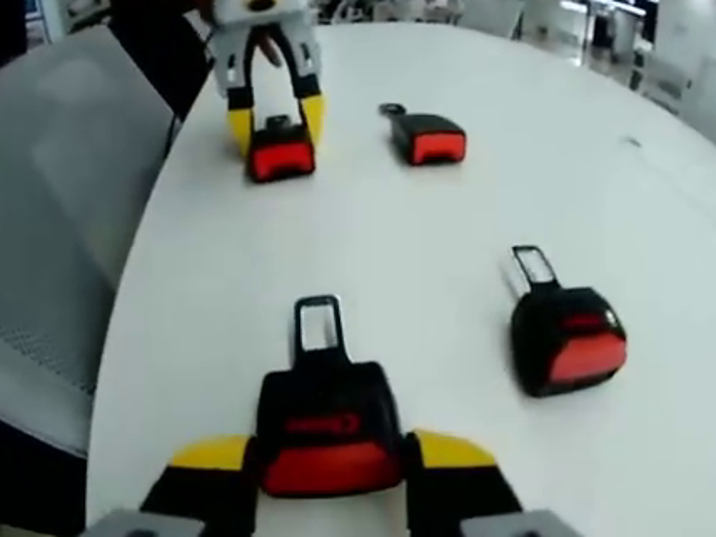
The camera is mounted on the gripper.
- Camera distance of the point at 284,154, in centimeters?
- 24.7 centimeters
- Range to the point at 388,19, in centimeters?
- 462.4 centimeters
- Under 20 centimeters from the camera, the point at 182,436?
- Yes
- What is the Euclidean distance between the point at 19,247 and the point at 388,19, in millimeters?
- 6065 millimeters
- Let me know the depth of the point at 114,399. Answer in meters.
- 0.129 meters
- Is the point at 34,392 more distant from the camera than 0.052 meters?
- Yes
